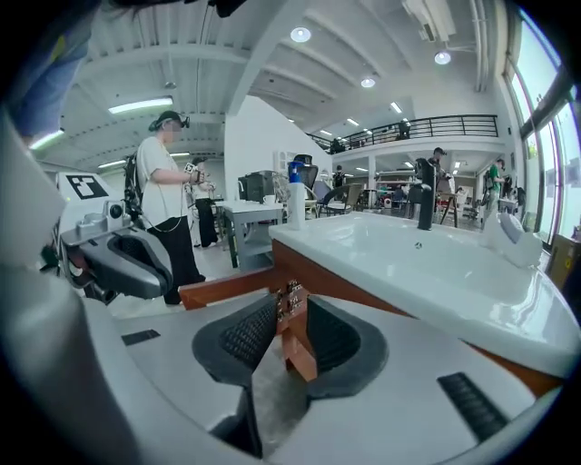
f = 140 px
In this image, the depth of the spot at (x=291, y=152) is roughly thirteen feet.
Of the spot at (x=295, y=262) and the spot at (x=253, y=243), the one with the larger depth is the spot at (x=253, y=243).
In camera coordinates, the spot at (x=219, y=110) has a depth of eight feet.
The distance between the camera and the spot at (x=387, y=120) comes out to thirteen feet.
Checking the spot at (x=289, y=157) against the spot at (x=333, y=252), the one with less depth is the spot at (x=333, y=252).
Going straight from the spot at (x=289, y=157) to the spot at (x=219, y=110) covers eight feet.
